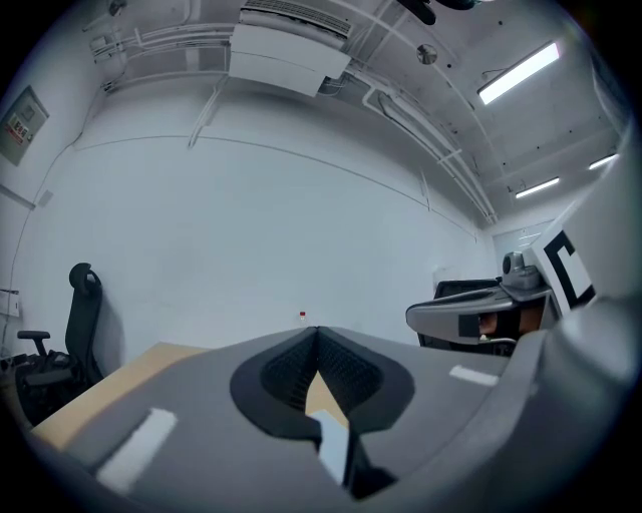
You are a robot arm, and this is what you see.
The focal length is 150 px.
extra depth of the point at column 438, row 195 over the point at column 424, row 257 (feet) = 1.8
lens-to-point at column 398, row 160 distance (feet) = 5.7
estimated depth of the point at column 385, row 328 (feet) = 3.7
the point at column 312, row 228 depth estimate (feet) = 3.3
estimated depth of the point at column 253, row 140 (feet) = 3.1
